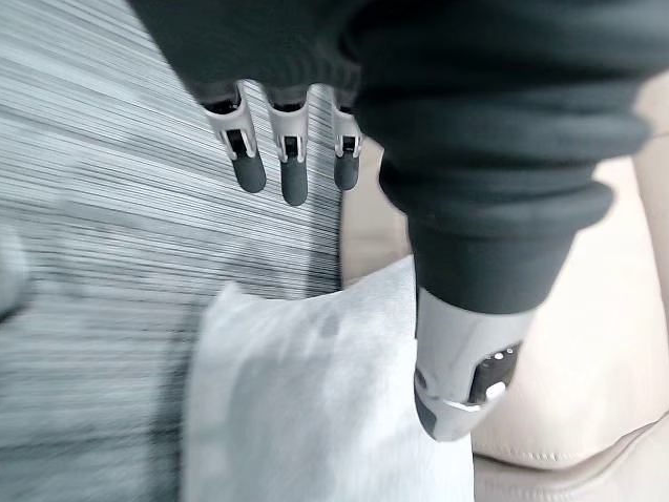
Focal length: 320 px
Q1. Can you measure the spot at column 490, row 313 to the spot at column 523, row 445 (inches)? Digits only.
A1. 11.2

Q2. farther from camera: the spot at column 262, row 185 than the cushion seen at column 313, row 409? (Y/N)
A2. N

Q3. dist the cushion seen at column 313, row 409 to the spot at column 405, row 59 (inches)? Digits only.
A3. 9.1

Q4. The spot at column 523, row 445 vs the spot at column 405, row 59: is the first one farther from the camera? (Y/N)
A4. Y

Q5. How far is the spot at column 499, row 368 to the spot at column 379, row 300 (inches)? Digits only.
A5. 7.4

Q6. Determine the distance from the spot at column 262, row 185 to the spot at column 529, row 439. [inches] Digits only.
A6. 11.8

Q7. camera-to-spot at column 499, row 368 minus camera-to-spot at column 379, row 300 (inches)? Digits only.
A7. -7.4

